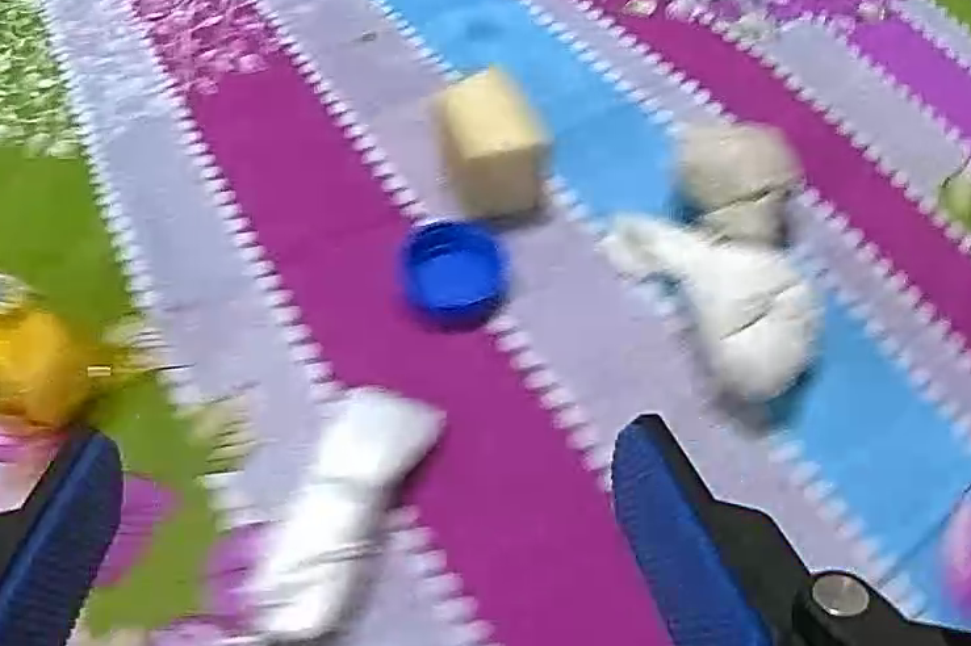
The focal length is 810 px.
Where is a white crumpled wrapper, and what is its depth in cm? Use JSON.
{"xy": [338, 538], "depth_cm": 21.5}
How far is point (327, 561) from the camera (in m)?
0.212
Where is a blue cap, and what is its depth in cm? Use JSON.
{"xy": [452, 269], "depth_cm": 28.9}
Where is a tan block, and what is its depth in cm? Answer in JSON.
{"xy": [492, 158], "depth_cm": 28.3}
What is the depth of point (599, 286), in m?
0.281
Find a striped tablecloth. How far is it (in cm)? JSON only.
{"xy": [496, 447], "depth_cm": 24.7}
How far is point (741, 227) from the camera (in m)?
0.256
